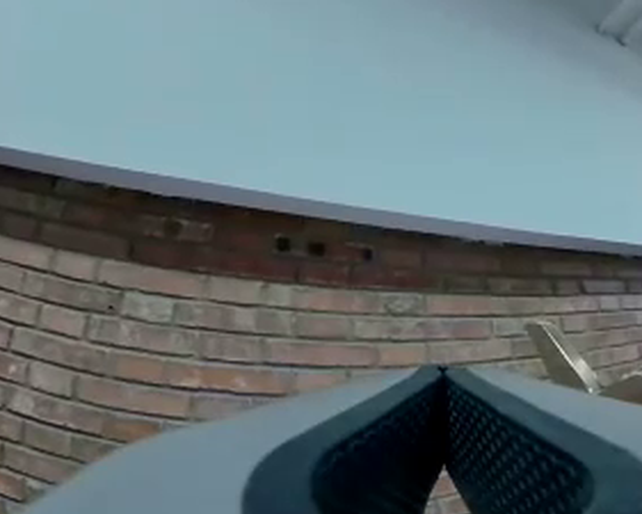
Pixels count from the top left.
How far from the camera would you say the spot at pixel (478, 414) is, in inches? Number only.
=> 3.4
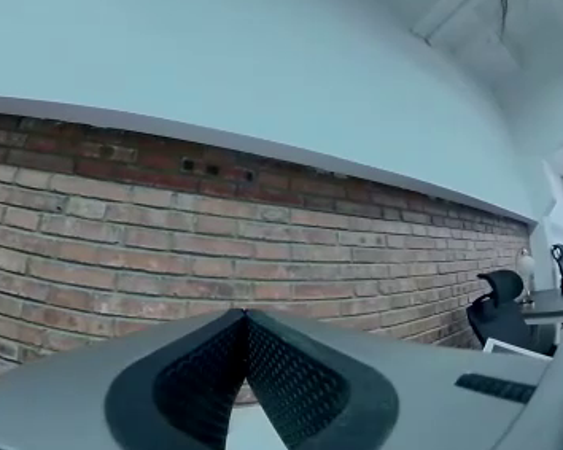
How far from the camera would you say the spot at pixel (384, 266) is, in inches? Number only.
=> 37.2
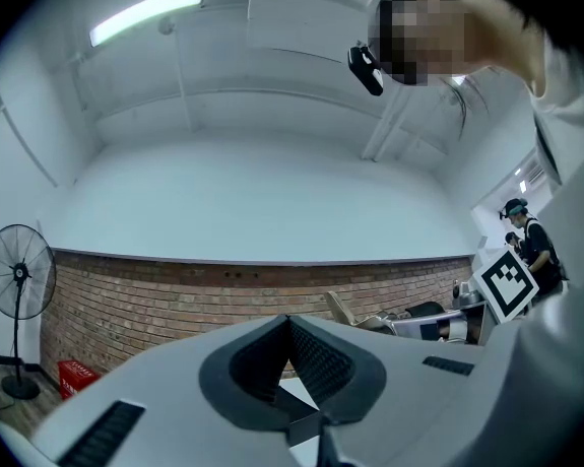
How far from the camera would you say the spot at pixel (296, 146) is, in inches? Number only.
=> 66.3
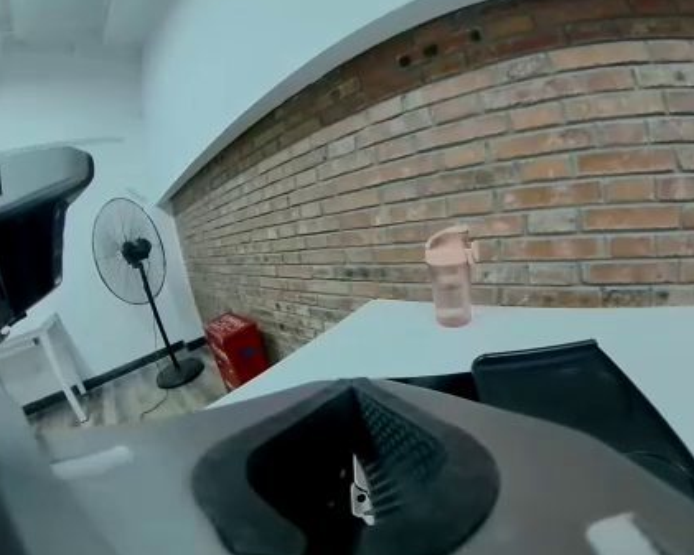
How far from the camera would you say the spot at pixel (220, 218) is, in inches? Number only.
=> 56.2
